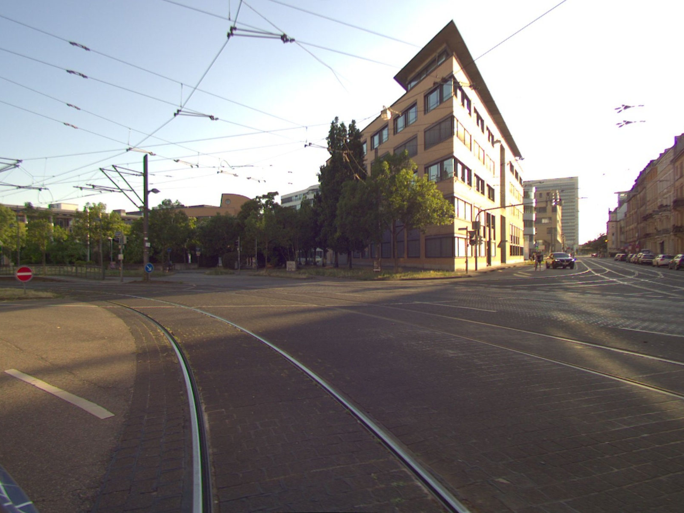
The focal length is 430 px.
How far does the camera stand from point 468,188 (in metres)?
43.9

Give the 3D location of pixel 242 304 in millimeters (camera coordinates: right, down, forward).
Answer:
(-3002, 1394, 12811)

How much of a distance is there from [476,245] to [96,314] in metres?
34.0

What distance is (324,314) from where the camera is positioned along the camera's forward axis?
1024cm

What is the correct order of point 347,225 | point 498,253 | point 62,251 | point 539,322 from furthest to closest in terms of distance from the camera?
point 62,251, point 498,253, point 347,225, point 539,322

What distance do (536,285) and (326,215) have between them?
87.0ft

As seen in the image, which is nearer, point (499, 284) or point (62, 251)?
point (499, 284)

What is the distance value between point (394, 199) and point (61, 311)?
22482mm

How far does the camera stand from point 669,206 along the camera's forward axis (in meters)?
67.4

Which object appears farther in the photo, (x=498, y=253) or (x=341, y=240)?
(x=498, y=253)

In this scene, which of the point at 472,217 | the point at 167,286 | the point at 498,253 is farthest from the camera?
the point at 498,253

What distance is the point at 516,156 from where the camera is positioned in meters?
18.5

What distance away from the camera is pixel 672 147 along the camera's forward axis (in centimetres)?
6364

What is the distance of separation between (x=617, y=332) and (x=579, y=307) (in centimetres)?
371

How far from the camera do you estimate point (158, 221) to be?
45.5m

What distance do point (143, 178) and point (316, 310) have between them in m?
21.7

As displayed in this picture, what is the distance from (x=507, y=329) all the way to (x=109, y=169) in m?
26.3

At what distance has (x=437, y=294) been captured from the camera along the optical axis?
50.5ft

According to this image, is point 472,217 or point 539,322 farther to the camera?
point 472,217

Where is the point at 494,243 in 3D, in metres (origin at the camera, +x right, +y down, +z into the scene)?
(20.55, -1.76, 58.23)

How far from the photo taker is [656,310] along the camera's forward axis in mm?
10681

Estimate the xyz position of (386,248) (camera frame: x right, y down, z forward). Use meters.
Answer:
(5.41, -0.99, 52.69)

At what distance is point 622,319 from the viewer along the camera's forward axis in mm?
9495
